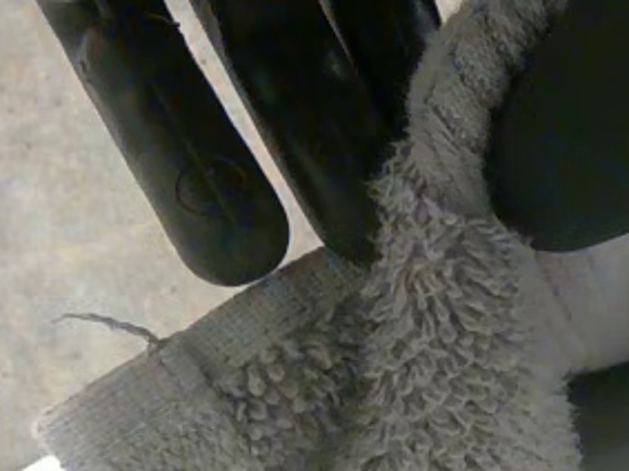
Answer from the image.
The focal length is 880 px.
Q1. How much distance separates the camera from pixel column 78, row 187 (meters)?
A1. Approximately 0.651 m.

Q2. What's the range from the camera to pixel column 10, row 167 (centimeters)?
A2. Approximately 64.7 cm.

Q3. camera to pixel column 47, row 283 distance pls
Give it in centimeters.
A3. Approximately 66.2 cm.

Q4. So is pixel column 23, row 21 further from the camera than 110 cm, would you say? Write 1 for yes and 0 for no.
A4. 0

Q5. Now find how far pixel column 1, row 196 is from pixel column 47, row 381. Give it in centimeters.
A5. Approximately 13.7 cm.

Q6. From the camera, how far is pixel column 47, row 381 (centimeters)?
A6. Approximately 67.4 cm.

